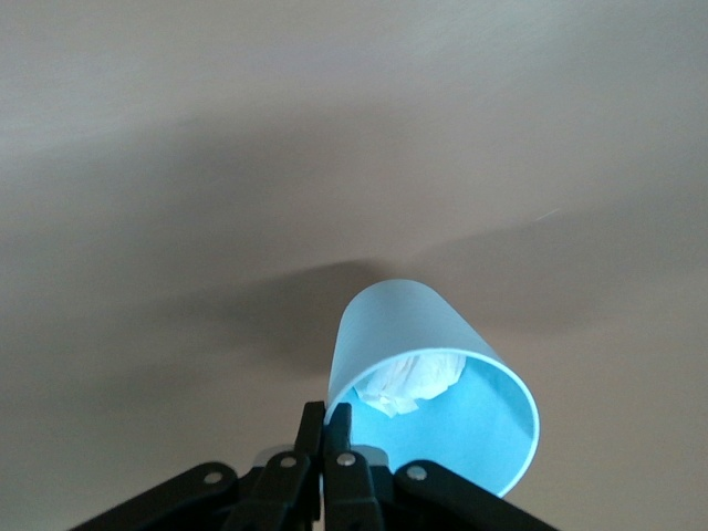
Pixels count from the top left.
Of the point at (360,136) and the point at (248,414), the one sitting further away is the point at (248,414).
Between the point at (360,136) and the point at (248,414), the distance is 21 cm.
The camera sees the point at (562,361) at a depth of 28 cm.
